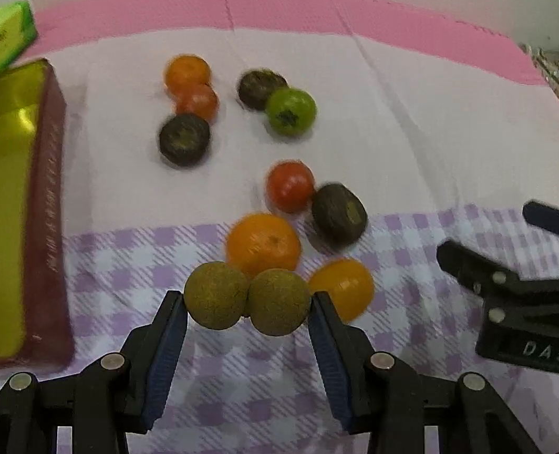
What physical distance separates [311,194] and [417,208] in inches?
3.65

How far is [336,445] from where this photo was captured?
0.15 meters

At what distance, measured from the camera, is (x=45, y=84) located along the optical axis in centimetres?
17.3

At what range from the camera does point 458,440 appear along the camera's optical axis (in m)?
0.05

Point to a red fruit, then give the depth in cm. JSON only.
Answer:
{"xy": [197, 101], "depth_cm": 21.2}

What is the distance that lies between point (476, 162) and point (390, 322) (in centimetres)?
19.5

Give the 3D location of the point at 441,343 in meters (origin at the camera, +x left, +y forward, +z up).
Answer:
(-0.107, 0.183, -0.076)

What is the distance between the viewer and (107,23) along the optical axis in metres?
0.30

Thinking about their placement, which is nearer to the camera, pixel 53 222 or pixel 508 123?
pixel 53 222

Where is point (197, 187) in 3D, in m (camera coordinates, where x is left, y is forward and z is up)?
(0.054, 0.207, 0.026)

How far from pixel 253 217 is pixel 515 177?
294 millimetres

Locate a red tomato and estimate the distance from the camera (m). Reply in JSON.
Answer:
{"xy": [290, 186], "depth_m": 0.191}

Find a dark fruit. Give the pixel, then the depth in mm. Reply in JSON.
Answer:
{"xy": [339, 214], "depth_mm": 184}

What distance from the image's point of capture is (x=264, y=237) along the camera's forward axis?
0.16 m

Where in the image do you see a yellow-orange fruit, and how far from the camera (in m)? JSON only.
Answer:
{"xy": [343, 285], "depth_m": 0.160}

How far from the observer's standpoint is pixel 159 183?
204mm

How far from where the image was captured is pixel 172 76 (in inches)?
8.85

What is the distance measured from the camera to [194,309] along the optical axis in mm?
109

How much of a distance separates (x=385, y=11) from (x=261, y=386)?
51.8 centimetres

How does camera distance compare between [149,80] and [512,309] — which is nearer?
[512,309]

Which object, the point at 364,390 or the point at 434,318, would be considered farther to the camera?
the point at 434,318

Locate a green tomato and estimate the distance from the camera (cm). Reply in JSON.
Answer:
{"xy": [290, 111], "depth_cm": 21.8}
